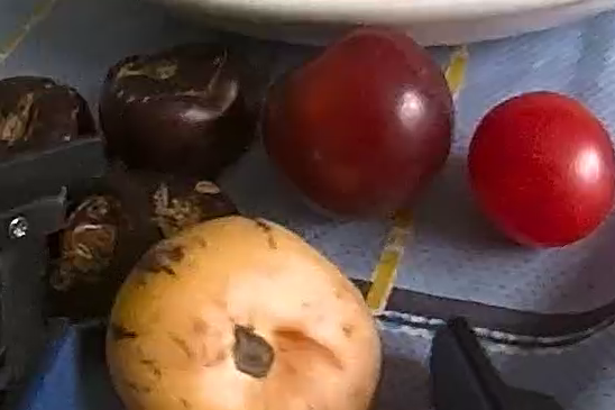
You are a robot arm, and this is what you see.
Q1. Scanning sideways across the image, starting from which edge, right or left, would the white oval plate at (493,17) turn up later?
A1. Left

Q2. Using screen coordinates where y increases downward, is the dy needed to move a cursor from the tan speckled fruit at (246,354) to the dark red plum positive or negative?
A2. Negative

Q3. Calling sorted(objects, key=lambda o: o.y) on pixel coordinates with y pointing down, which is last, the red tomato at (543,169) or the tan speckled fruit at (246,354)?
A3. The tan speckled fruit

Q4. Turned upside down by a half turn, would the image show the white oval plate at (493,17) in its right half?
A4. No

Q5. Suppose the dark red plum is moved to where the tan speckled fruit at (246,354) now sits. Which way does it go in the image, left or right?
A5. Left

